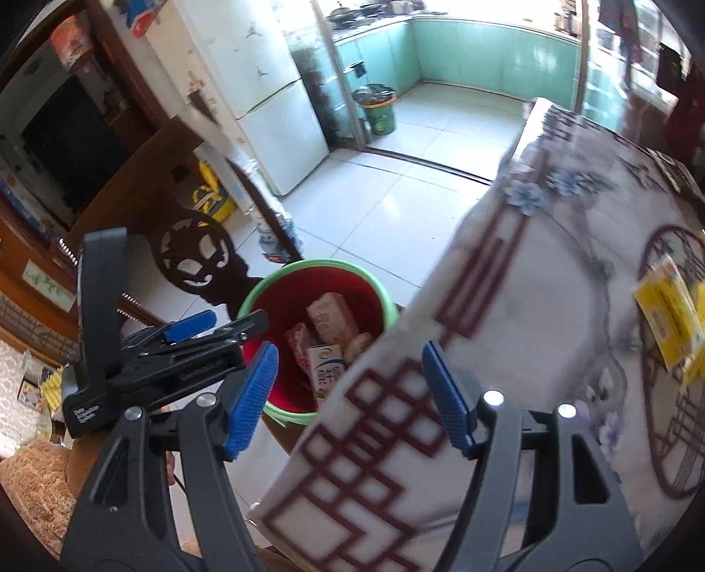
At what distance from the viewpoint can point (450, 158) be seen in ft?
4.765

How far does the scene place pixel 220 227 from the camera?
0.511 meters

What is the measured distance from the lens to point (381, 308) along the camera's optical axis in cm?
35.6

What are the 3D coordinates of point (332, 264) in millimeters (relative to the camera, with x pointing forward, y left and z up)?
(412, 28, 18)

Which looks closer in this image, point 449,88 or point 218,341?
point 218,341

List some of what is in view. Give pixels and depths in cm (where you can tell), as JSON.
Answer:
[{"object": "fridge", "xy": [273, 110], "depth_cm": 125.8}, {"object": "milk carton", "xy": [326, 369], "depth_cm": 40.3}, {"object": "yellow packet", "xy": [665, 317]}, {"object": "flowered cloth", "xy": [551, 286], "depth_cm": 22.7}, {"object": "bucket", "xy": [317, 264], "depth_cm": 41.9}]

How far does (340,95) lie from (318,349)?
1581 mm

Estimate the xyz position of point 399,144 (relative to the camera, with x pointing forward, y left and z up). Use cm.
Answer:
(164.2, -32.6, 87.5)

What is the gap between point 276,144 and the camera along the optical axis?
1.399 meters

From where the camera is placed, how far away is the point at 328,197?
1523 mm

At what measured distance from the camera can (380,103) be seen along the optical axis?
1532 millimetres

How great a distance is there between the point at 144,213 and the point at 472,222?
540 millimetres

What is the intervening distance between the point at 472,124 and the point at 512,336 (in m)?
1.950

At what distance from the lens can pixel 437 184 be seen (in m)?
1.365

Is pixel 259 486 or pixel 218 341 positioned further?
pixel 259 486

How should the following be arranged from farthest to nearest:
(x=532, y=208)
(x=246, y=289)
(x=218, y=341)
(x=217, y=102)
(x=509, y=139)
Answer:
(x=509, y=139) > (x=217, y=102) > (x=246, y=289) > (x=532, y=208) > (x=218, y=341)

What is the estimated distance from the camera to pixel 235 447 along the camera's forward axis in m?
0.063

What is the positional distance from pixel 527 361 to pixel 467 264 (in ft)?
0.388
